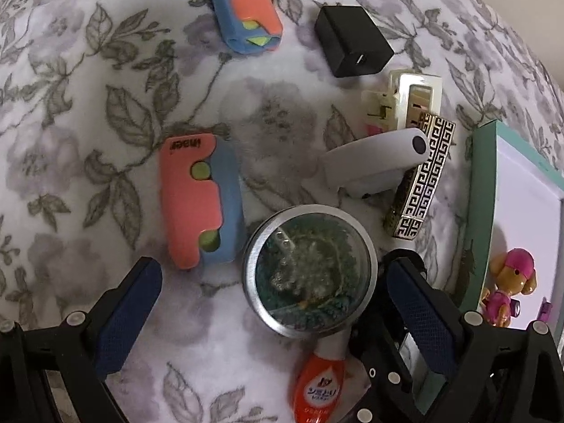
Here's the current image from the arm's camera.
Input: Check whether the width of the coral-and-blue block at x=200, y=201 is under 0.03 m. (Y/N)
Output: N.
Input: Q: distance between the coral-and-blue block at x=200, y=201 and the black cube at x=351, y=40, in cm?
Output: 14.0 cm.
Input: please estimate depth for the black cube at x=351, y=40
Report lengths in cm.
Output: 16.4 cm.
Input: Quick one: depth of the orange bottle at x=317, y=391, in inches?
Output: 5.0 in.
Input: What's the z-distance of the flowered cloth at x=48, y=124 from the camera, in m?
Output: 0.148 m.
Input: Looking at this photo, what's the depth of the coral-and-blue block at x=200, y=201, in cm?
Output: 13.8 cm.
